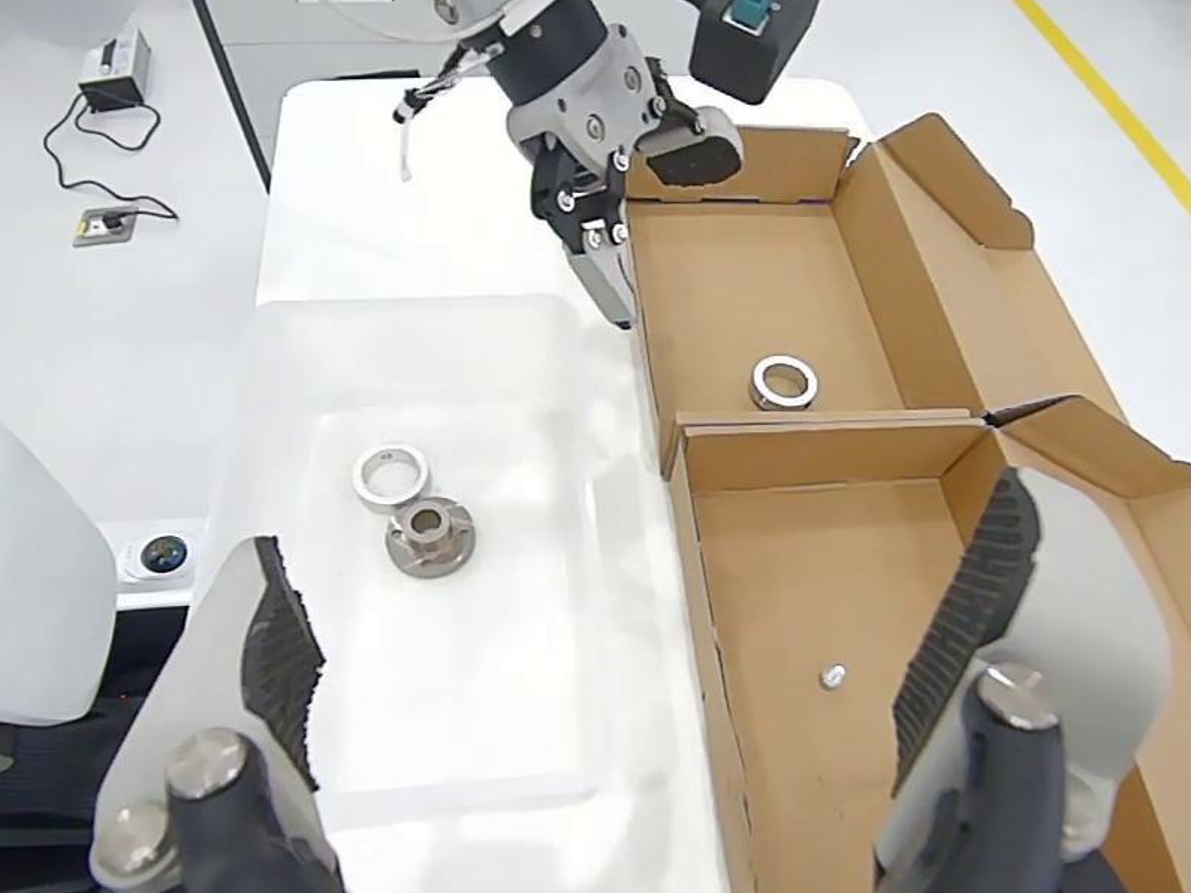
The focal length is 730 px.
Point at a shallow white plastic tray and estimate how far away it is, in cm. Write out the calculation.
Position in the image: (460, 694)
Endpoints: (384, 301), (413, 815)
Size in the image = √((413 - 384)² + (815 - 301)²) = 515 px
Real size ≈ 30.7 cm
Depth = focal length · real size / size in the image = 730 · 30.7 / 515 = 43.5 cm
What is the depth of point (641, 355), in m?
0.57
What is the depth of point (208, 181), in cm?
169.3
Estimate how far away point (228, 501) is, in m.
0.47
